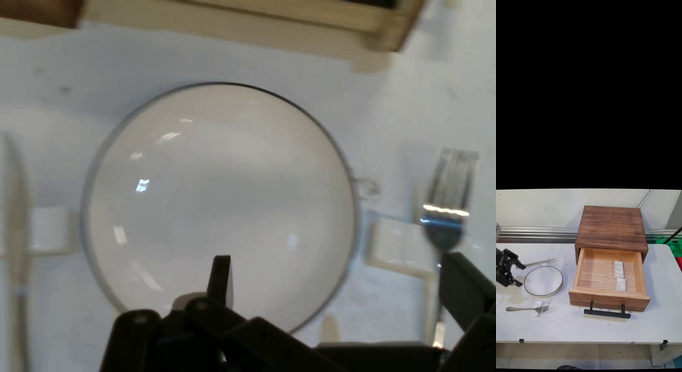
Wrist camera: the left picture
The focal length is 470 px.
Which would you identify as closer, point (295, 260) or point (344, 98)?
point (295, 260)

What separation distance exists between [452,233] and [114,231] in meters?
0.229

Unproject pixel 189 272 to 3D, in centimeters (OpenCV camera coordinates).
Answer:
(-4.1, 6.0, 32.4)

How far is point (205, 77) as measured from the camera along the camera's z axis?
0.374m

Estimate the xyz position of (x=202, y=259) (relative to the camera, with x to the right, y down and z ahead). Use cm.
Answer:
(-3.2, 5.2, 32.7)

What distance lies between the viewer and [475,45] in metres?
0.375

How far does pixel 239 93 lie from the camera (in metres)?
0.339

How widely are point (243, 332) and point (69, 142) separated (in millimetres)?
294

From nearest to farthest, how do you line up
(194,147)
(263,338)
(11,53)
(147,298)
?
(263,338) < (147,298) < (194,147) < (11,53)

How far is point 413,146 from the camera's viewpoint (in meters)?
0.351

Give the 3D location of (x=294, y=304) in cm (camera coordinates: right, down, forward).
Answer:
(3.0, 7.7, 30.6)

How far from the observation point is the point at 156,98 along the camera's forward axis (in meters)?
0.363

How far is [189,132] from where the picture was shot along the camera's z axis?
34.3 centimetres

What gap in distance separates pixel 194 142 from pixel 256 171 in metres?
0.051

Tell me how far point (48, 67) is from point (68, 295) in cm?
18.2

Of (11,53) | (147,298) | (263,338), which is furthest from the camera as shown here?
(11,53)

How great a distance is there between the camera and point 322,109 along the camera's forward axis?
0.362m

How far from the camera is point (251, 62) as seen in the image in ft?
1.234

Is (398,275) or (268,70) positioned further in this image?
(268,70)

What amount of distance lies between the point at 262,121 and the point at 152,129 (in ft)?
0.261

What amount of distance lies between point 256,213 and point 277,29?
0.156m

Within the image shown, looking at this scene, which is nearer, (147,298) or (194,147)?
(147,298)

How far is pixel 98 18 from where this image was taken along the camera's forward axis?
39.2cm
